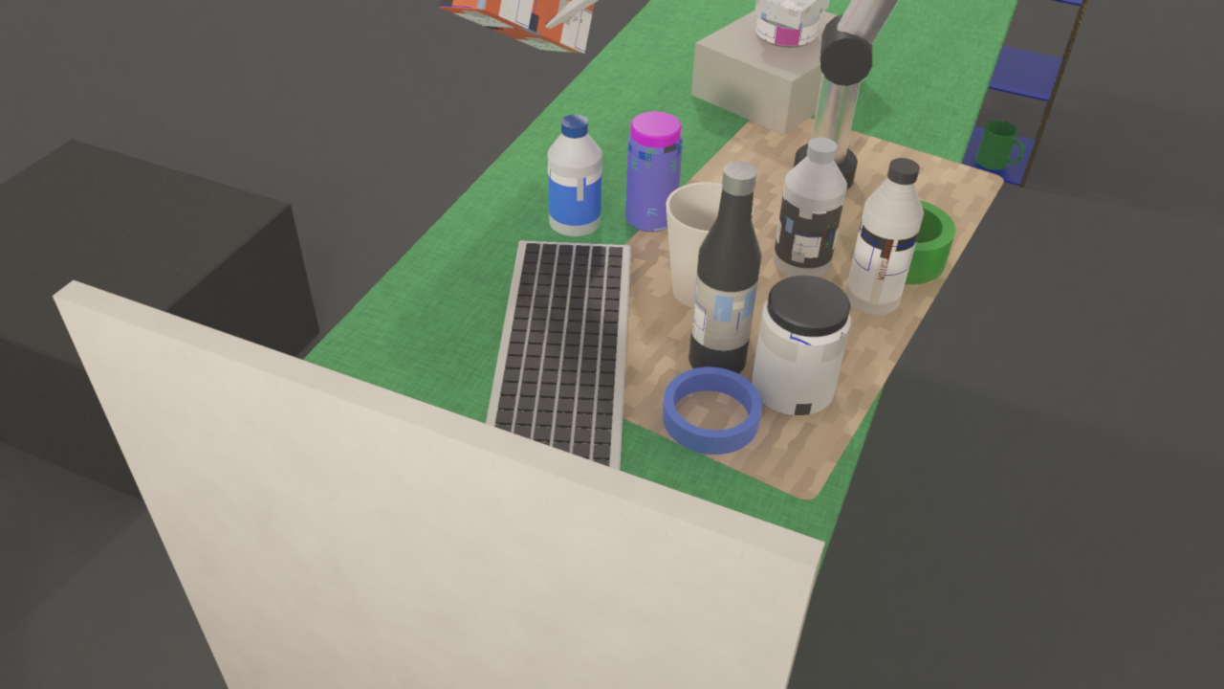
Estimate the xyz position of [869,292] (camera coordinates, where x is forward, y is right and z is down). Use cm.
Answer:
(112.0, 27.8, -5.6)

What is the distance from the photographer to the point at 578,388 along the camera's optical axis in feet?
3.37

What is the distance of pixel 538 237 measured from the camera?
48.41 inches

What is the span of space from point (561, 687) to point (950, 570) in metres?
1.26

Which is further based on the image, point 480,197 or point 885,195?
point 480,197

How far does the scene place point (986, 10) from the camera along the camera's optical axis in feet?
5.62

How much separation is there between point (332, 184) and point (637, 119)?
1765 mm

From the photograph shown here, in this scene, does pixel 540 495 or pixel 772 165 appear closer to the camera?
pixel 540 495

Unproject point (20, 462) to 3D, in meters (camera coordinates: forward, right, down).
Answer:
(2.030, -1.156, 0.231)

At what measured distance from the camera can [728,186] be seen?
0.92 meters

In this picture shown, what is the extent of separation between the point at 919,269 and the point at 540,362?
0.44m

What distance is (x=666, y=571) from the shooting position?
0.66 m

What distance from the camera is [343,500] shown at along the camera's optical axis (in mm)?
774

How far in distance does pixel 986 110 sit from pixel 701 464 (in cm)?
251.0

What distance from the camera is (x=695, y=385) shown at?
3.403 ft

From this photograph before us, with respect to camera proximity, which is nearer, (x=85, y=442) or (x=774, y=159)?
(x=774, y=159)

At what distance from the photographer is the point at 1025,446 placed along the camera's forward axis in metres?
2.12
